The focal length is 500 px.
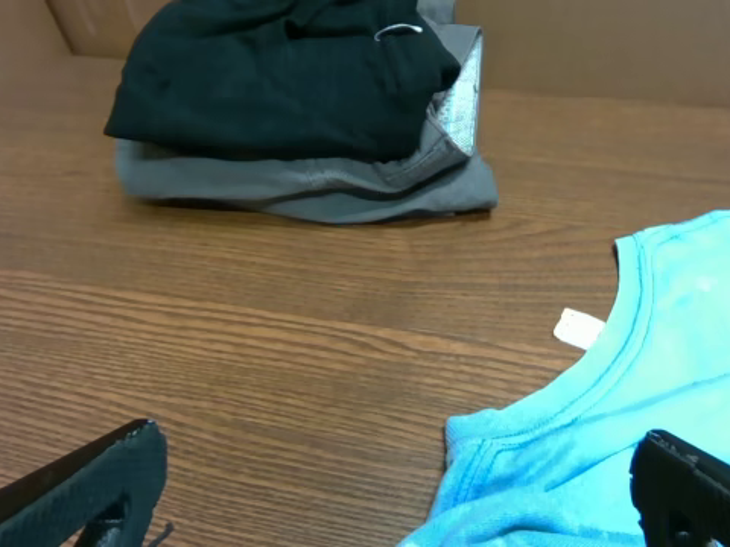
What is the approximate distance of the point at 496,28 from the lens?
49.5 cm

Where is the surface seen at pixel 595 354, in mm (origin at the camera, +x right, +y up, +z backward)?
(125, -44, -258)

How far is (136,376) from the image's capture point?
263 millimetres

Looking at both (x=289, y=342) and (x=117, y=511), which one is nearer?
(x=117, y=511)

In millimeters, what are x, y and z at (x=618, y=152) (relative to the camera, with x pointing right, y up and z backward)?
(226, 108, -422)

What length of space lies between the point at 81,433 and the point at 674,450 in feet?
0.814

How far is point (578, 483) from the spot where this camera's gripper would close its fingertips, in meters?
0.151

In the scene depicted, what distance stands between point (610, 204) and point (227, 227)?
285 millimetres

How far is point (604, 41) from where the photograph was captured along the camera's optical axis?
0.477m

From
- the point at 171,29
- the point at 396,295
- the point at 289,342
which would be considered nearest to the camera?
the point at 289,342

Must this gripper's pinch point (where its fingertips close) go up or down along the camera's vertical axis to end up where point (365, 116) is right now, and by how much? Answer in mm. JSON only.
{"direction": "up", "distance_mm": 131}

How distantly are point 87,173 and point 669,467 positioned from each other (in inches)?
17.93

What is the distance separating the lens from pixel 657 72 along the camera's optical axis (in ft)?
1.588

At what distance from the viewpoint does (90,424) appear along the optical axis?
0.243 meters

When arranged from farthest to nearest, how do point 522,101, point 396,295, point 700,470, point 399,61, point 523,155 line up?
point 522,101 > point 523,155 > point 399,61 > point 396,295 > point 700,470

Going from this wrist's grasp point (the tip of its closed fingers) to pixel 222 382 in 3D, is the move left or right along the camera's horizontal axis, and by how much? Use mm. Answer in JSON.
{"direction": "left", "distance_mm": 78}

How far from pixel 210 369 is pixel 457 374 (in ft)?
0.421

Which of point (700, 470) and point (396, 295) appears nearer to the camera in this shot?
point (700, 470)

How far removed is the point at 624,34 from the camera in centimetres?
46.8

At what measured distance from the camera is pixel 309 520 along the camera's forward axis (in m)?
0.203

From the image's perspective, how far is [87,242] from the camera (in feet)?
1.153

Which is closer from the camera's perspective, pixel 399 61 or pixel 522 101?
pixel 399 61

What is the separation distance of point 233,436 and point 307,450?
36 millimetres

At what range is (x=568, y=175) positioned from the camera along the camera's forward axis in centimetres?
39.6

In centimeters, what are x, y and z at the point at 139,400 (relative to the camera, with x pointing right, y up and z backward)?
(-11.1, -6.3, -25.2)

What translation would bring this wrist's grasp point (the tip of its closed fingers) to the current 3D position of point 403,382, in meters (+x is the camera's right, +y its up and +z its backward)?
(0.014, -0.022, -0.158)

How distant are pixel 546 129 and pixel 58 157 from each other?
439mm
